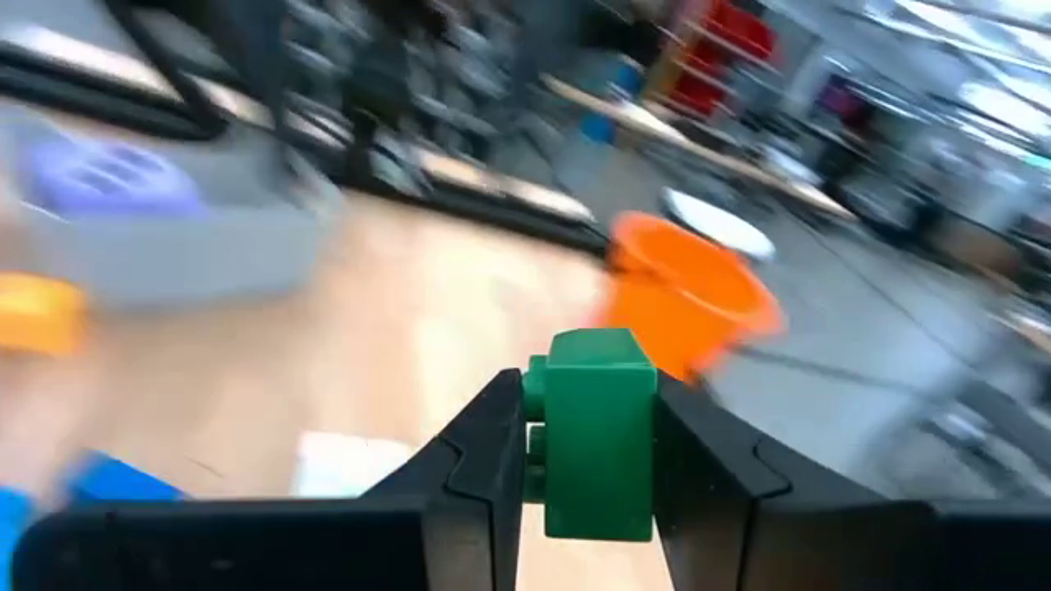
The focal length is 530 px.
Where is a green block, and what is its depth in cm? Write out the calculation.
Pixel: (593, 383)
Endpoints: (542, 435), (651, 435)
Span in pixels = 651 - 542 = 109 px
True span ≈ 1.8 cm
Depth = focal length · true span / span in pixels = 530 · 1.8 / 109 = 8.8 cm
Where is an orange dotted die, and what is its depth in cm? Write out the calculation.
Pixel: (41, 302)
Endpoints: (42, 278), (42, 352)
Span in pixels = 352 - 278 = 74 px
True span ≈ 4.4 cm
Depth = focal length · true span / span in pixels = 530 · 4.4 / 74 = 31.5 cm
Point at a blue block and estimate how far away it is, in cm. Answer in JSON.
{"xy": [107, 481], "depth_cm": 24.4}
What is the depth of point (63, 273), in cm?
32.1
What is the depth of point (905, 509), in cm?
3.7
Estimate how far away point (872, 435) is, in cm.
257.0
